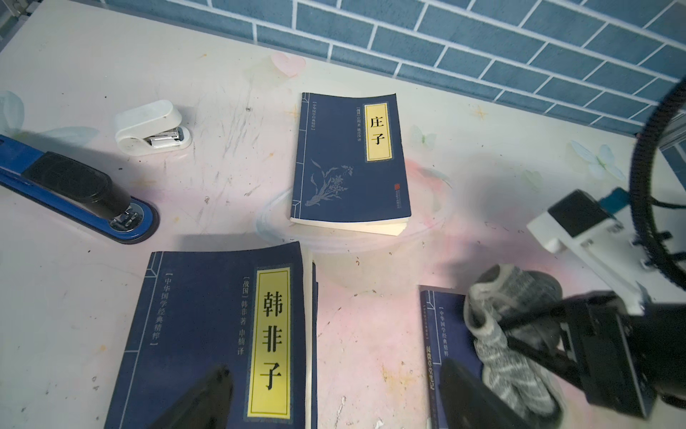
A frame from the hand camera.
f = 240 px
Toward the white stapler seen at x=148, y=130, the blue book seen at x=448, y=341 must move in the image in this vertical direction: up.
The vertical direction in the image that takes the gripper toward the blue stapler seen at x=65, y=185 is up.
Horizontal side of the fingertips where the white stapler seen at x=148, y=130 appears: left
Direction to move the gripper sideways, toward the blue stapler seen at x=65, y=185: left.
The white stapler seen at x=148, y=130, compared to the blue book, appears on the left side in the image.
